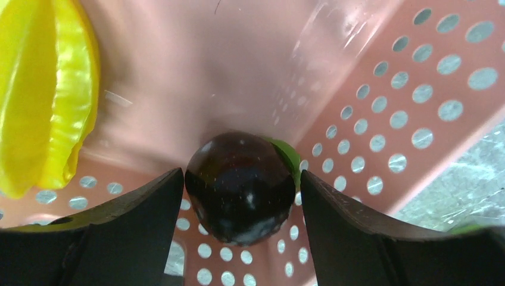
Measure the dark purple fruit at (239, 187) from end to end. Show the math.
Real size ≈ 5.9 cm
Endpoints: (211, 140), (268, 236)
Size in the image = sqrt((268 - 211)^2 + (236 - 140)^2) = 112 px
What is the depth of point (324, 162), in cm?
15.5
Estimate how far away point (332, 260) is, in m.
0.09
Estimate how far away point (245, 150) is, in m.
0.13
